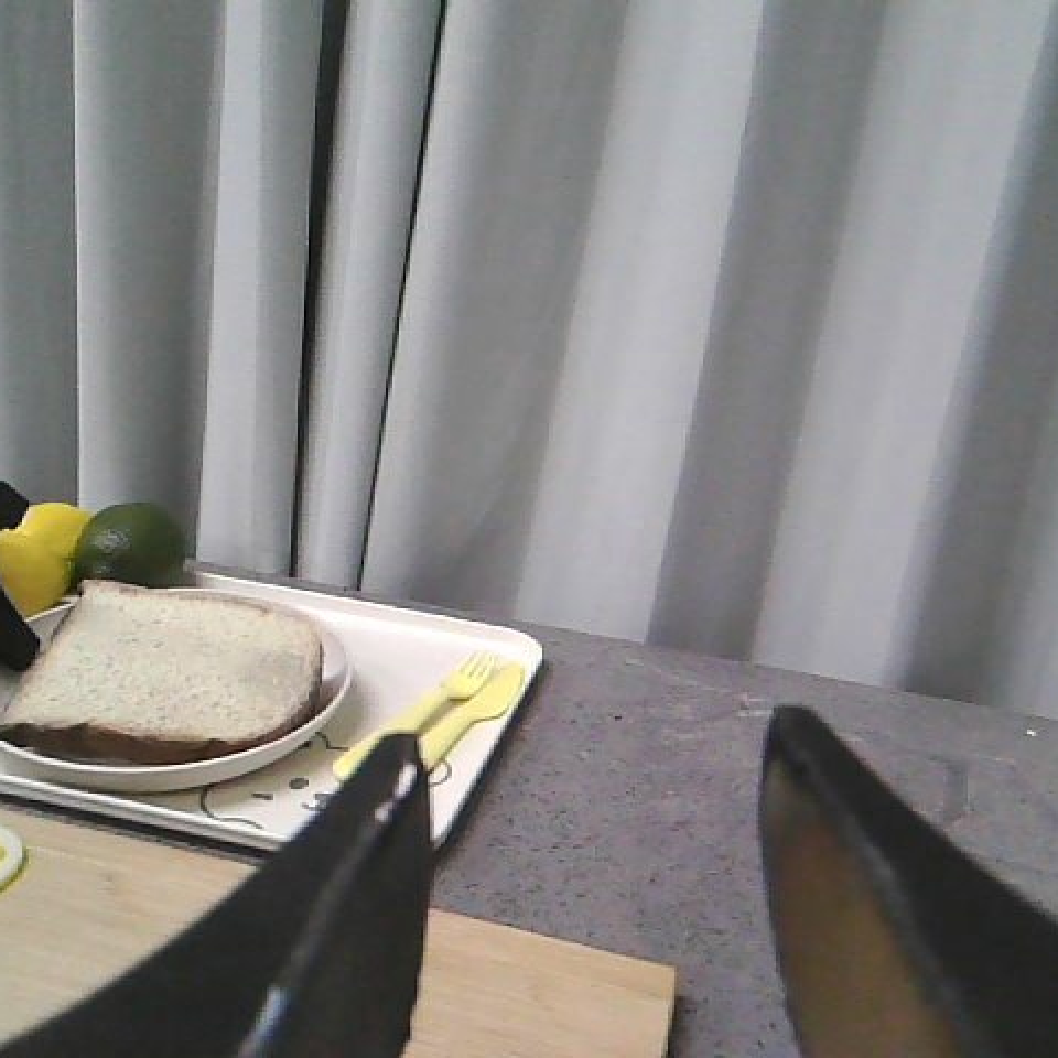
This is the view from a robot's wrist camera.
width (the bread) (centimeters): 14.2
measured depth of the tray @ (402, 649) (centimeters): 71.6
